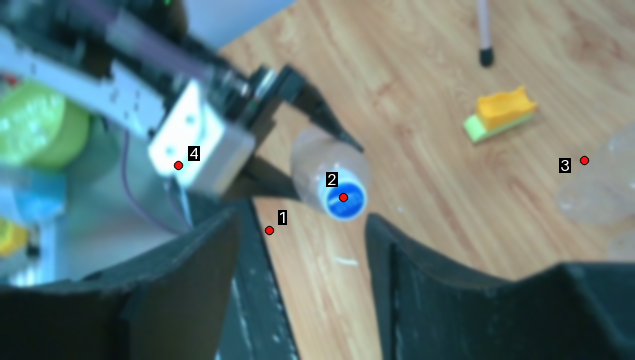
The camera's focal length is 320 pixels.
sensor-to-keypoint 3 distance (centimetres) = 40.2
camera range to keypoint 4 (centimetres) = 16.1
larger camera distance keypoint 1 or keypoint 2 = keypoint 1
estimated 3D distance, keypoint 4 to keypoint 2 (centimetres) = 10.2
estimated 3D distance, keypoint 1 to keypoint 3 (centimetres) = 44.5
